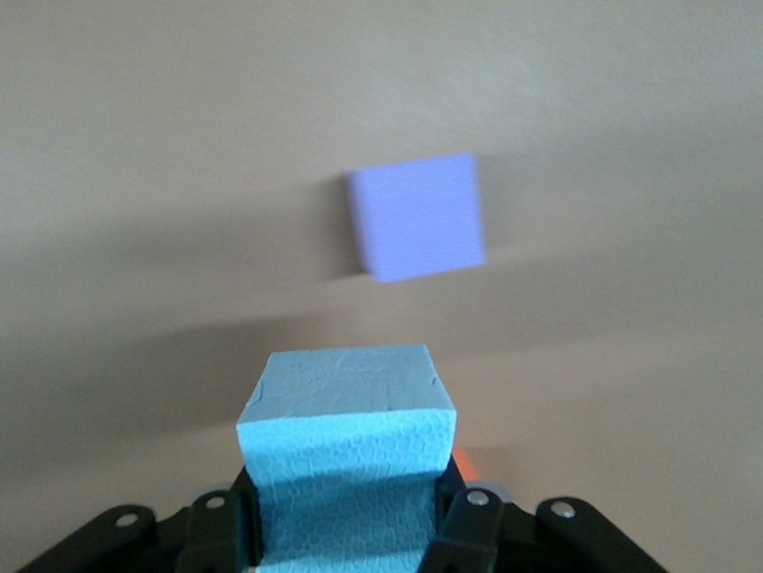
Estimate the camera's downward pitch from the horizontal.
73 degrees.
